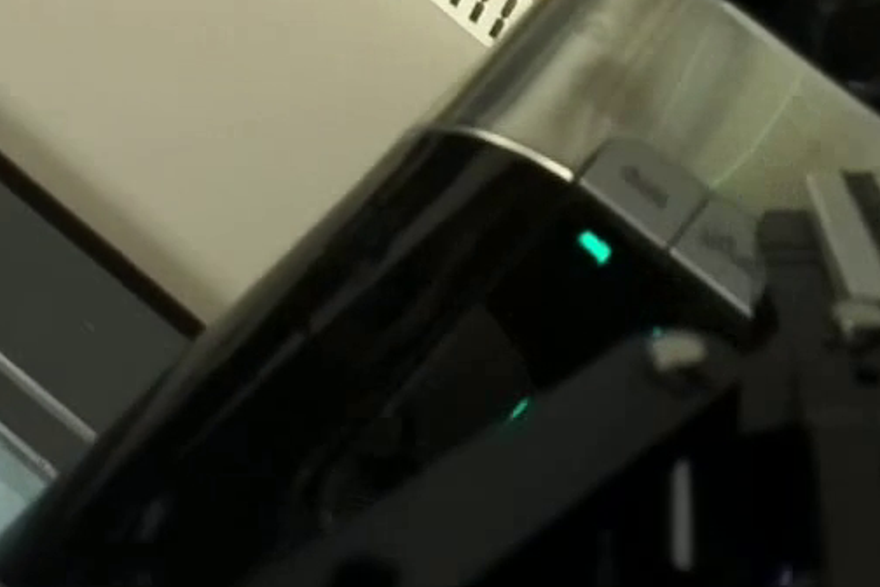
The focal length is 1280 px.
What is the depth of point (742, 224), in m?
0.18
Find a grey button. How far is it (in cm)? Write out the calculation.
Position in the image: (652, 191)
Endpoints: (596, 154), (689, 219)
Apparent size = sqrt((689 - 596)^2 + (219 - 154)^2) = 113 px
True size ≈ 1.6 cm
Depth = focal length * true size / apparent size = 1280 * 1.6 / 113 = 18.1 cm
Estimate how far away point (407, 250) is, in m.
0.17
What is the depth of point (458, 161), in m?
0.18
